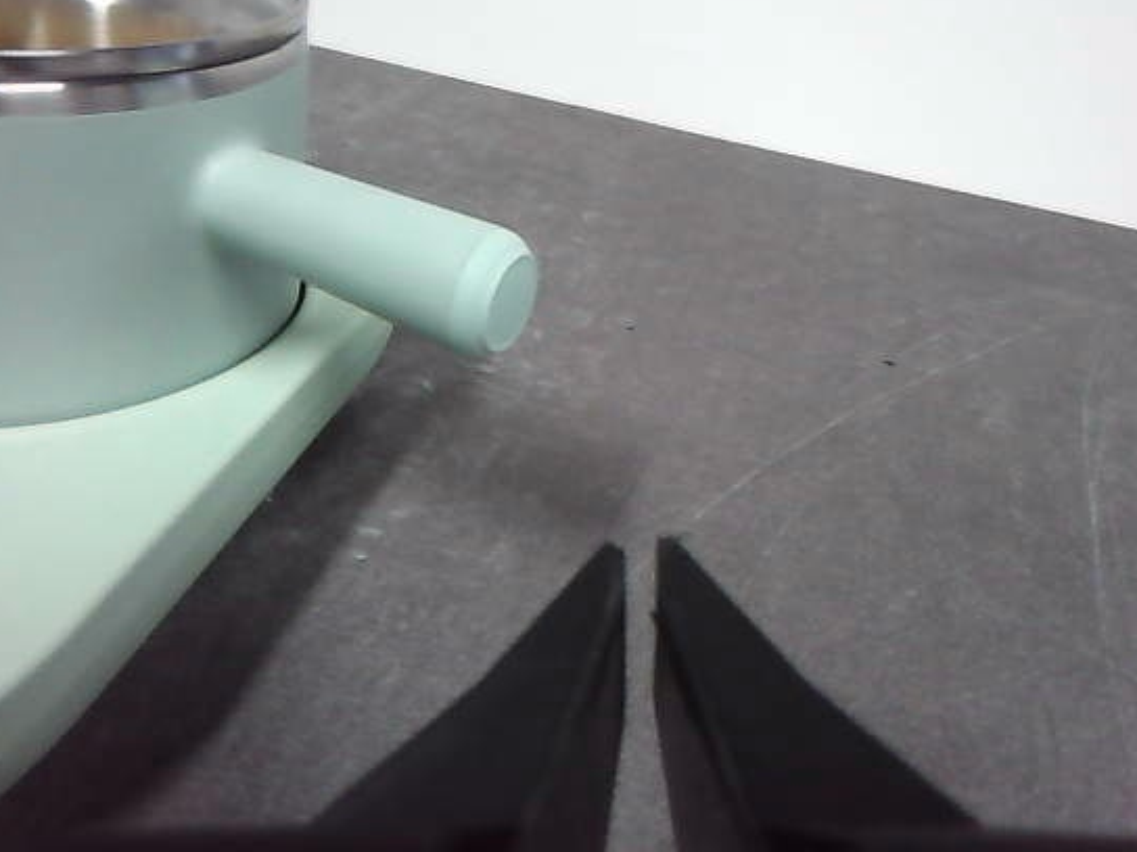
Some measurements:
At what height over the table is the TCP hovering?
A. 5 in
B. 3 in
A

